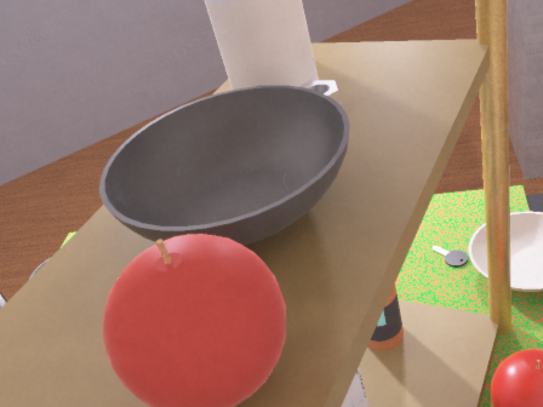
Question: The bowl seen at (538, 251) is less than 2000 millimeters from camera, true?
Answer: yes

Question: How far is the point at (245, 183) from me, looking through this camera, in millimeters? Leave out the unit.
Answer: 383

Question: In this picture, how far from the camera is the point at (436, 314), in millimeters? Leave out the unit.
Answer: 664

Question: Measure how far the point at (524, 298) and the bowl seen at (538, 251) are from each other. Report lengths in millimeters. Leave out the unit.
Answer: 74

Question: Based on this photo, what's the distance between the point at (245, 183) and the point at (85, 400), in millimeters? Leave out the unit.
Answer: 157

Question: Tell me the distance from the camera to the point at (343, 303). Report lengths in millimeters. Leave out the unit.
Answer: 290

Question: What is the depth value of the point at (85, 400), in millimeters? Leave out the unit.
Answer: 281

